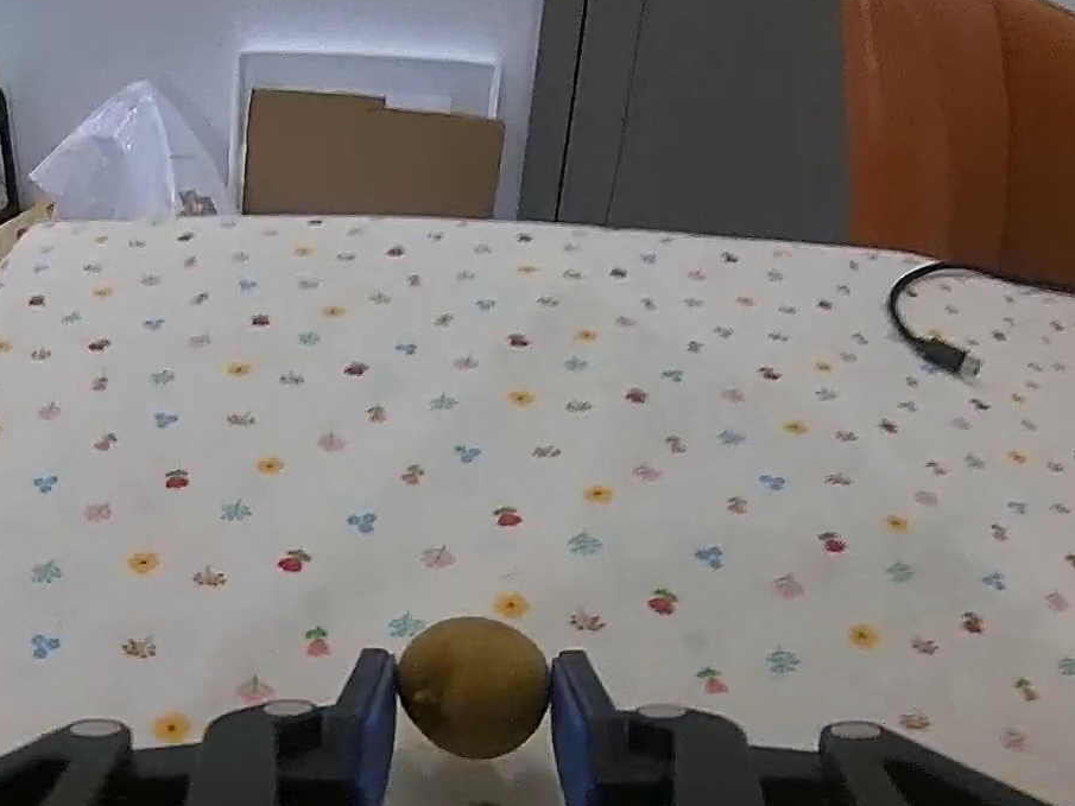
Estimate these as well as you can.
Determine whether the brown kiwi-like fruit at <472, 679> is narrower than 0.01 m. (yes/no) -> no
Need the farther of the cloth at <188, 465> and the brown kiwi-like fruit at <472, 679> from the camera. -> cloth
